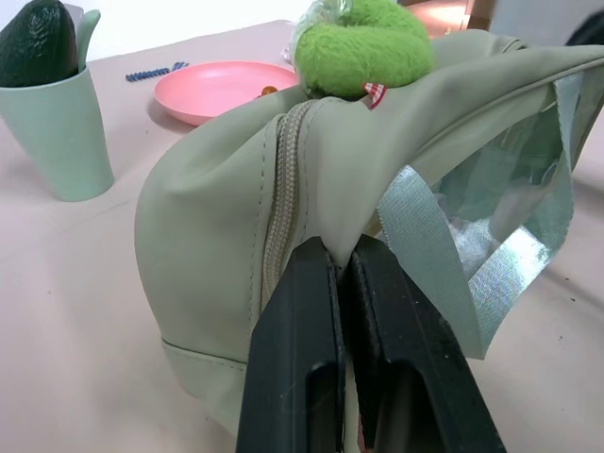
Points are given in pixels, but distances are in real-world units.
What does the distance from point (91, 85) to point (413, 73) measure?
26.9 cm

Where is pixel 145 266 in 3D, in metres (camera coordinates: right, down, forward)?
(-0.053, 0.014, 0.127)

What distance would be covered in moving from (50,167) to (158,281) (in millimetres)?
232

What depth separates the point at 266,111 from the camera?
0.407ft

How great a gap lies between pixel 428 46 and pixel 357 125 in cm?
5.5

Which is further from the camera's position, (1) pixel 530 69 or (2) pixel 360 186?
(1) pixel 530 69

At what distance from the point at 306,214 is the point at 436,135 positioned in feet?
0.160

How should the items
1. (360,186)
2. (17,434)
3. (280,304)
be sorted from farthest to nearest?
(17,434) > (360,186) > (280,304)

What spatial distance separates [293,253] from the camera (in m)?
0.087

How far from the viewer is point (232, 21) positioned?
757 mm

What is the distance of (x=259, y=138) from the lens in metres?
0.110

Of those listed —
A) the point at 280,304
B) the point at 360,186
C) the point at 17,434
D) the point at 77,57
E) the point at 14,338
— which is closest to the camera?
the point at 280,304

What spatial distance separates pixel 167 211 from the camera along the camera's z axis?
0.117 m

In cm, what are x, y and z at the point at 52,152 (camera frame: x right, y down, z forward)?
(-19.2, -5.6, 28.3)

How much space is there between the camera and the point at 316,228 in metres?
0.099

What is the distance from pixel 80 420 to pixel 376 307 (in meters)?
0.193

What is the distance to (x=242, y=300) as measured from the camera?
11.8 cm

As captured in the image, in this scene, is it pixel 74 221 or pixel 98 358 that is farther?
pixel 74 221

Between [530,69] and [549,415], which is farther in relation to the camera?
[549,415]

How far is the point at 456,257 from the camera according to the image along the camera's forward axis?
0.115 m

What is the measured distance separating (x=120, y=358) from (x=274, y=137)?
175 millimetres

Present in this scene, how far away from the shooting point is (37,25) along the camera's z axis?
0.802 ft

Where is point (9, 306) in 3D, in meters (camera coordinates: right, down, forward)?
(-0.187, 0.051, 0.235)
